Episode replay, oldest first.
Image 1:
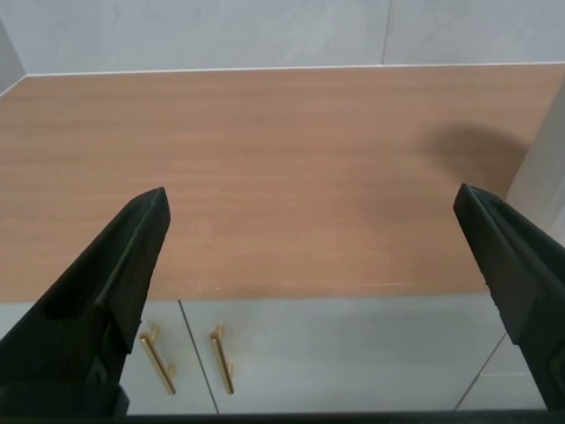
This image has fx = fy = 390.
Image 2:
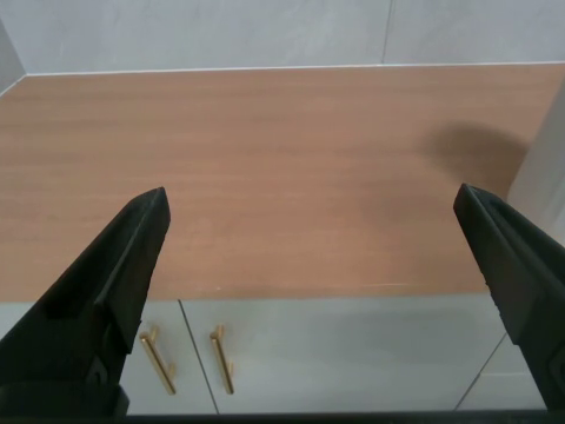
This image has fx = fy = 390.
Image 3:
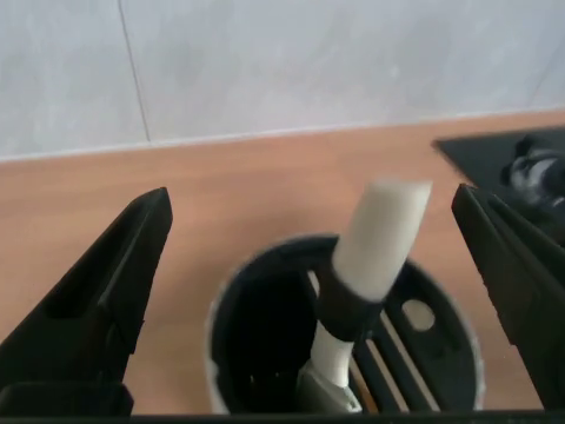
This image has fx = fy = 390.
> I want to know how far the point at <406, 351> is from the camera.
Roughly 20.3 centimeters
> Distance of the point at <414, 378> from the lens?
Roughly 19.0 centimeters
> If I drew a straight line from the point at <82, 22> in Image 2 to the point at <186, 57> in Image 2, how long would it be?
Roughly 21.4 centimeters
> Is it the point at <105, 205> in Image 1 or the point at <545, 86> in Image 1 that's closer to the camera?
The point at <105, 205> in Image 1
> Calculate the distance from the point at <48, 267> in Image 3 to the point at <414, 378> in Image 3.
Roughly 43.5 centimeters
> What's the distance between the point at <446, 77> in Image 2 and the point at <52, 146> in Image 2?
Roughly 77.0 centimeters
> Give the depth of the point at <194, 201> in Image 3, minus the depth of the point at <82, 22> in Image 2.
-21.2 centimeters
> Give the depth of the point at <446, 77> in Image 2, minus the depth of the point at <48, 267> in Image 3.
35.1 centimeters
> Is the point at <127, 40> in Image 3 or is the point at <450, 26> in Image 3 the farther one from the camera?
The point at <450, 26> in Image 3
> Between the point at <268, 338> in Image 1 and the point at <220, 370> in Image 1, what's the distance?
Roughly 8.8 centimeters
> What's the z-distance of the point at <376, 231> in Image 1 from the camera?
Roughly 44.9 centimeters
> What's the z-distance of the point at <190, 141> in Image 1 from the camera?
Roughly 61.1 centimeters
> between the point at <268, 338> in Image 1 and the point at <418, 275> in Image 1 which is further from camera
The point at <268, 338> in Image 1
